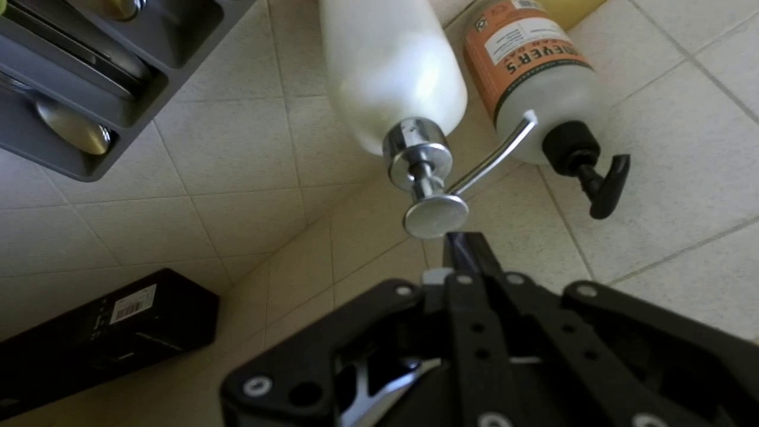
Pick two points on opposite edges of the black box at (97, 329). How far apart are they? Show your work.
Actual size ~ 9.9 cm
Edge pixels: (88, 303), (116, 377)
Size in the image = sqrt((116 - 88)**2 + (377 - 303)**2) = 79 px
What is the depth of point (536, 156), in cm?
26.8
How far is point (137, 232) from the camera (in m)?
0.453
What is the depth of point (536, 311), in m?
0.106
